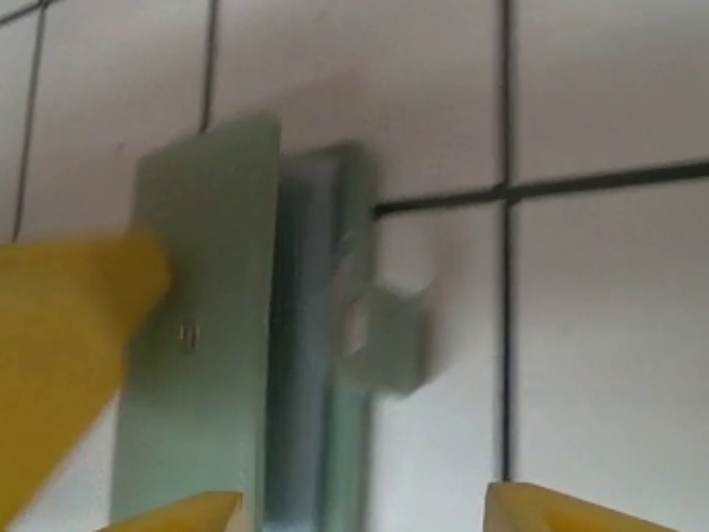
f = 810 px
Operator: How far off is the point at <153, 522> from the point at <231, 165>? Use inches. Leave out the unit.
Robot: 5.1
Operator: Next, the distance between the point at <208, 452> and the point at <551, 294>. Use inches. Leave out the unit.
Robot: 3.5
Operator: Calculate the distance from the point at <220, 33> to the point at <584, 173>. Use inches. Leave out the unit.
Robot: 5.1
